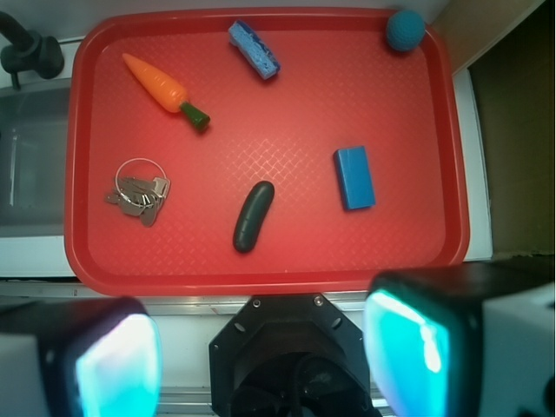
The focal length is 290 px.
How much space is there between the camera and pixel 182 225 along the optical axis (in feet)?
0.970

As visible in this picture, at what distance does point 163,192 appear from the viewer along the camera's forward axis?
296 millimetres

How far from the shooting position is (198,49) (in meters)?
0.308

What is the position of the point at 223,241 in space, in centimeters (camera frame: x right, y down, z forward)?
(-4.1, 3.0, 29.5)

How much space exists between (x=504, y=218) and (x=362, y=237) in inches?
6.42

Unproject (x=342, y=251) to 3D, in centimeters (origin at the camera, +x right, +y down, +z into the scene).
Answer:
(8.1, 4.0, 29.6)

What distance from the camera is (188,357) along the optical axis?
0.970ft

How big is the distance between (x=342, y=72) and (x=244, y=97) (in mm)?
112

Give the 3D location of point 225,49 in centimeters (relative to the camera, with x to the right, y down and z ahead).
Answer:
(-4.3, -17.9, 30.9)

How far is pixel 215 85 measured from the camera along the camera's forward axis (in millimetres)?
306

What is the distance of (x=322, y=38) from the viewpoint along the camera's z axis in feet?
1.021

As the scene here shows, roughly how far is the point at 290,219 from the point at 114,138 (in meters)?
0.207

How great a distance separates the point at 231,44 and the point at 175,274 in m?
0.255

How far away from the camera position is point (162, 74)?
296mm

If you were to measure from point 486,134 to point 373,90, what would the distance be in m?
0.140

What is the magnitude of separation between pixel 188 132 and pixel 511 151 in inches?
13.44

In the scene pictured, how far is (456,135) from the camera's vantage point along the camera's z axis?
293 mm

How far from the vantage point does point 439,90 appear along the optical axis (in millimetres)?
303
